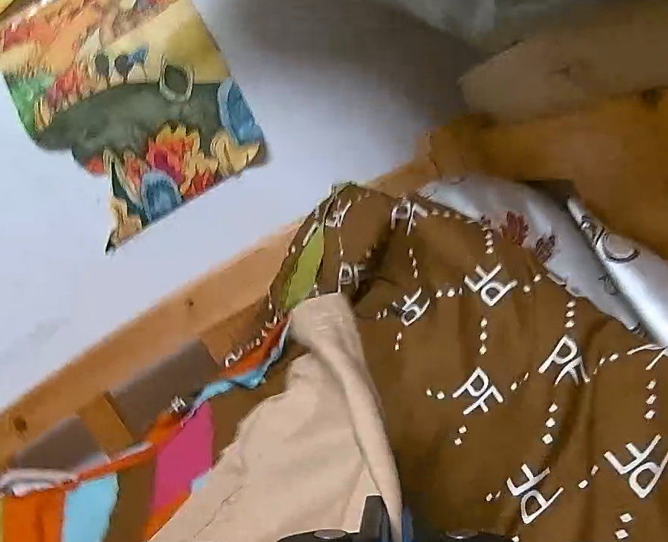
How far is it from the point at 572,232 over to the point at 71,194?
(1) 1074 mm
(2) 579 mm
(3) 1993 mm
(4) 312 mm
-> (2) 579 mm
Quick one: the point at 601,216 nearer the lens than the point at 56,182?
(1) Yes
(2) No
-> (1) Yes
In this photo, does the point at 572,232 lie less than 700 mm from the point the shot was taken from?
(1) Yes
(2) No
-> (1) Yes
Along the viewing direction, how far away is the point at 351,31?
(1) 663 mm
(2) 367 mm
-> (1) 663 mm
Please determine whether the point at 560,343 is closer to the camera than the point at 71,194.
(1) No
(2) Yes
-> (2) Yes
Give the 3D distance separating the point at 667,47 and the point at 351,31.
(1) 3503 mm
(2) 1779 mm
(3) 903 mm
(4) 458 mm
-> (4) 458 mm
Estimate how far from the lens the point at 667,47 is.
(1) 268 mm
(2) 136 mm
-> (1) 268 mm
